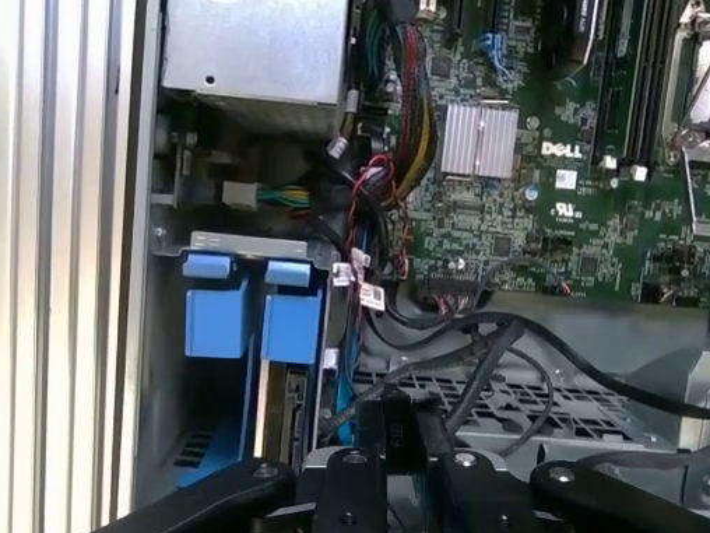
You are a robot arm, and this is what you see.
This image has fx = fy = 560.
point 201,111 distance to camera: 22.7 cm.
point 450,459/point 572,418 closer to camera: Point 450,459.
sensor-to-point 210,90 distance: 19.3 cm.
